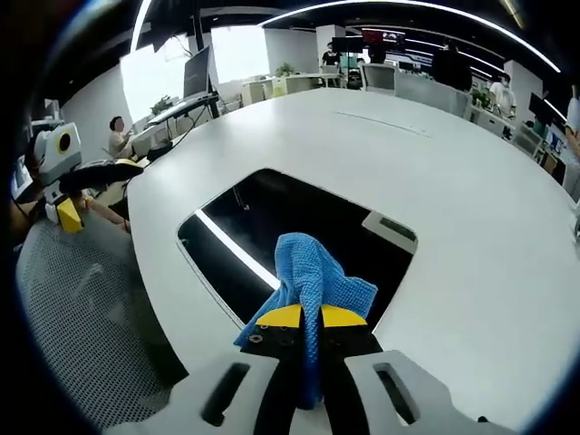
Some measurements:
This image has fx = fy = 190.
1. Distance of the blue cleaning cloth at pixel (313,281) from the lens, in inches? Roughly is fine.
4 inches or so.
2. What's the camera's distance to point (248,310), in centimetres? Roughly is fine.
It's roughly 13 centimetres from the lens.
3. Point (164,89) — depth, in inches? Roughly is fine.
Its depth is about 101 inches.
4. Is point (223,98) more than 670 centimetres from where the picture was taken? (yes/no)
No.
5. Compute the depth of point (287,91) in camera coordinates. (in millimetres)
3124 millimetres or so.
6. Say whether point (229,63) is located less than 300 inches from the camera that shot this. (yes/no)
Yes.
